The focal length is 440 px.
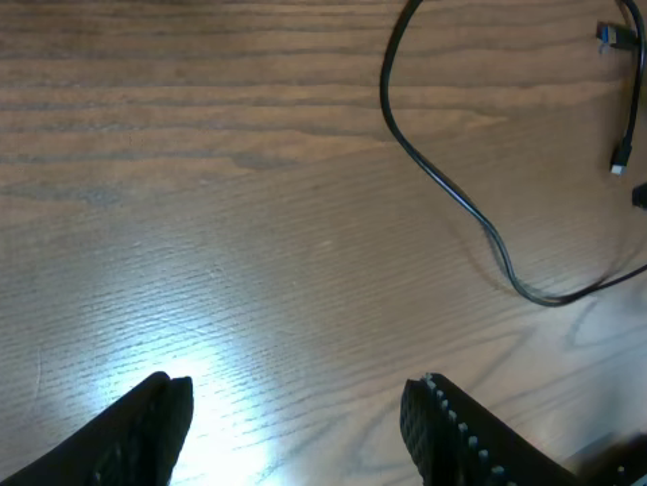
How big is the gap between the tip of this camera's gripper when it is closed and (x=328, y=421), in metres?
0.233

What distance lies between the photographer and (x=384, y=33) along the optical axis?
270 mm

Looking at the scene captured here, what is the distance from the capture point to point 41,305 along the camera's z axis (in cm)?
21.3

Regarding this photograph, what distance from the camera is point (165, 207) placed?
23.1 centimetres

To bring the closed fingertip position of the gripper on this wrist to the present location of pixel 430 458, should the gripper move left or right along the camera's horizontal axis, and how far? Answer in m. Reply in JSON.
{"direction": "right", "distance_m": 0.028}

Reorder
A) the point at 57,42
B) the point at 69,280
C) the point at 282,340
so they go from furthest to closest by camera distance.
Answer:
the point at 282,340 → the point at 69,280 → the point at 57,42

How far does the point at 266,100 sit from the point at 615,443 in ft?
1.714

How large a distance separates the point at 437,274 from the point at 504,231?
0.230ft

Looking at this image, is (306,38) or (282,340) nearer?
(306,38)

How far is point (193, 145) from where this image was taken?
9.12 inches

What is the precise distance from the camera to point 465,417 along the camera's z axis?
0.248 ft

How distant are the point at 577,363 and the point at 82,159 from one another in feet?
1.478

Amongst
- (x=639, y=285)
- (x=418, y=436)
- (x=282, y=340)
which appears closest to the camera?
(x=418, y=436)

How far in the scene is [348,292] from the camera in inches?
11.62

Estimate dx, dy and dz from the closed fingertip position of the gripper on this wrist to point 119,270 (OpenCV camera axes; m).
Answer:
(-0.102, -0.019, 0.132)

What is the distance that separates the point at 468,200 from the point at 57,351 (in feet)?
0.919

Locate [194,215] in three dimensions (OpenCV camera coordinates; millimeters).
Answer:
(-72, -15, 239)

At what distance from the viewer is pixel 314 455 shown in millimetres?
310

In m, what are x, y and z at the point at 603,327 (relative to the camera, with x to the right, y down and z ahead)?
(0.270, 0.082, 0.436)

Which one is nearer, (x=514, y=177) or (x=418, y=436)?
(x=418, y=436)

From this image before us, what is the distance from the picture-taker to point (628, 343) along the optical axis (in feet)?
1.518

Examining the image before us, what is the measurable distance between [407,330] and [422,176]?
11.2 cm

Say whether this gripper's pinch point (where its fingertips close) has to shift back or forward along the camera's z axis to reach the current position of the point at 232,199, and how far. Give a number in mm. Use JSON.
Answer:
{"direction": "forward", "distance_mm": 152}

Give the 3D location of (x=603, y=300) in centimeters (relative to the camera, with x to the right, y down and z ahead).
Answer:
(26.4, 5.4, 42.7)

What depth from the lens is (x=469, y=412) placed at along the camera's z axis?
7.7cm

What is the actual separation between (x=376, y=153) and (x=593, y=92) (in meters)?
0.211

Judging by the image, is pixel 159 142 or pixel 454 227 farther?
pixel 454 227
